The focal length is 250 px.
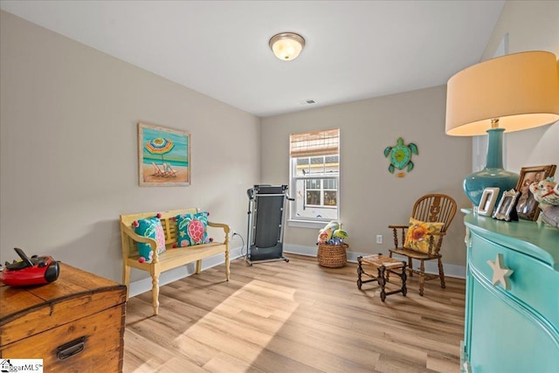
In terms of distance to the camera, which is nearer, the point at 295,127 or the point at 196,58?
the point at 196,58

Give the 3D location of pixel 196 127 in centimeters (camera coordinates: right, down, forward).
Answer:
(-117, -82, 357)

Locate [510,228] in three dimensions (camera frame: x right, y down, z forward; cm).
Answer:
(80, 15, 88)

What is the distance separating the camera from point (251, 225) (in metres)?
4.08

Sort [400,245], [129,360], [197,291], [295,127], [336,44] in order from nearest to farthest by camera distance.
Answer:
[129,360], [336,44], [197,291], [400,245], [295,127]

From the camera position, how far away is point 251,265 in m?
3.88

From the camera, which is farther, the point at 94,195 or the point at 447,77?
the point at 447,77

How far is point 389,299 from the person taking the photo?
2.67m

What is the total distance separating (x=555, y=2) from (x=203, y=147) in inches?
137

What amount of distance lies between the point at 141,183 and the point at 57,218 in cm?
82

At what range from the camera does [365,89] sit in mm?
3520

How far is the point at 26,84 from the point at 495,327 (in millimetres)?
3367

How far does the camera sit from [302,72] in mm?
2971

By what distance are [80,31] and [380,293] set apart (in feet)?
12.6

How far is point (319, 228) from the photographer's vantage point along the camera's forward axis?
4.36m

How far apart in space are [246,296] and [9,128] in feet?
8.34

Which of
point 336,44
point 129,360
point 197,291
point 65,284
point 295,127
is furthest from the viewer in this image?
point 295,127

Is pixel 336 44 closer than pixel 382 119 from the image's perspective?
Yes

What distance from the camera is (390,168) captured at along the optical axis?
3.74m

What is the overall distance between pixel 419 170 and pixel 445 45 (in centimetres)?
164

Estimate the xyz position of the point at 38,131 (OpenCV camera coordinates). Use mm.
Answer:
(-2033, -465, 2141)

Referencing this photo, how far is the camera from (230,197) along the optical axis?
4.19m

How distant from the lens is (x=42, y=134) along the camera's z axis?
216 centimetres
